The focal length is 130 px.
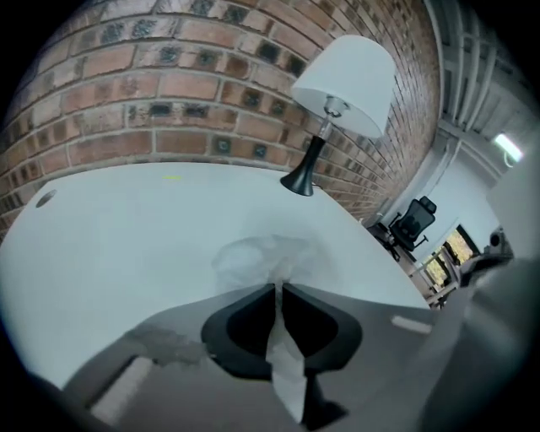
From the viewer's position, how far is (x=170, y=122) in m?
0.178

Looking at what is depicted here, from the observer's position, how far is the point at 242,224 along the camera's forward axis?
163 millimetres

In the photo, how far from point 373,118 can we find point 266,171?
276mm

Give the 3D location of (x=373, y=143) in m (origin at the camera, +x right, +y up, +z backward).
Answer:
(0.515, 0.399, -0.503)

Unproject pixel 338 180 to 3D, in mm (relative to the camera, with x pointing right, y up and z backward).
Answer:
(325, 200, -587)

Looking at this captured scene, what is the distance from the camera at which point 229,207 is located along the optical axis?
0.591 ft

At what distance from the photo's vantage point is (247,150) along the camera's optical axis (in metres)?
0.304

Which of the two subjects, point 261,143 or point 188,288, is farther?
point 261,143

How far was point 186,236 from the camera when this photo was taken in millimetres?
121

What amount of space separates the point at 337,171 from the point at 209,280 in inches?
24.62

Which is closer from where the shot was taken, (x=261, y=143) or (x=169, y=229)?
(x=169, y=229)

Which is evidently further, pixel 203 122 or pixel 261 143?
pixel 261 143

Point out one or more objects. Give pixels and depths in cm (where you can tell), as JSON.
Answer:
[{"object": "lamp", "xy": [342, 89]}, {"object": "white table", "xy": [119, 227]}, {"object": "tissue", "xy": [262, 257], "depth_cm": 14.1}]

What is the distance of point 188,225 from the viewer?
13.2 centimetres

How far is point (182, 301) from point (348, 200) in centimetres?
94.2

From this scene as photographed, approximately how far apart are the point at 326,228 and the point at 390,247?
8.490 feet

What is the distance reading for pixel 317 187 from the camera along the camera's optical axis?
1.290 ft

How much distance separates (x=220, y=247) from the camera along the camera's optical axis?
12.9 centimetres
